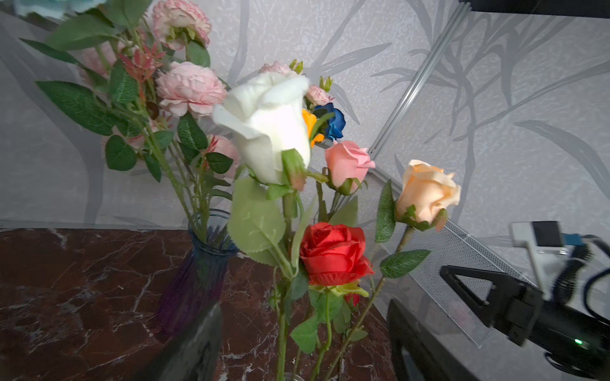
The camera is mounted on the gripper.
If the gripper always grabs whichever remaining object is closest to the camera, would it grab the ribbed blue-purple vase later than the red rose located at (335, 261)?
yes
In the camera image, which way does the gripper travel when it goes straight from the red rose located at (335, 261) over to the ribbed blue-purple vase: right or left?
left
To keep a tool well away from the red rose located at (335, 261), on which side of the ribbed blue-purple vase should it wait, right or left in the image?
left
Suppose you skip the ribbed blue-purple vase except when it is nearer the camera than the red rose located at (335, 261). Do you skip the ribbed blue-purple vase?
yes
